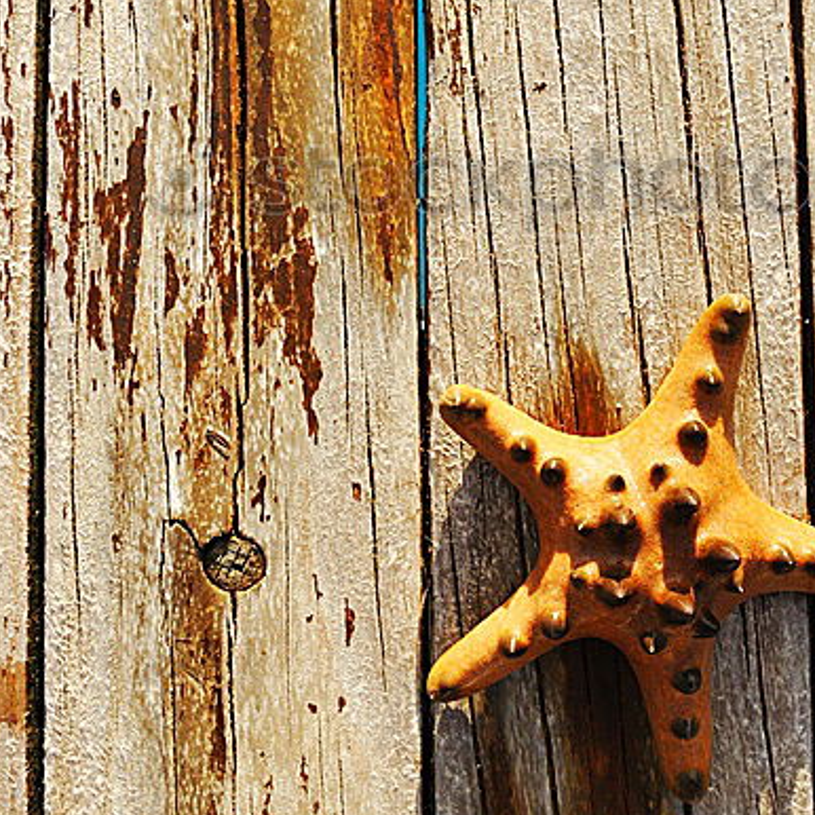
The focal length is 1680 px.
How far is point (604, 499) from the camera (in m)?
0.410
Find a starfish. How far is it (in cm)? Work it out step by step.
Pixel: (647, 543)
Edges: (664, 775), (731, 294)
Size in the image = √((731 - 664)² + (775 - 294)²) = 486 px
Real size ≈ 12.0 cm
Depth = focal length × real size / size in the image = 1680 × 12.0 / 486 = 41.5 cm
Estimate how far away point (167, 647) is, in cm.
43.8
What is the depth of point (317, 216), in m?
0.446
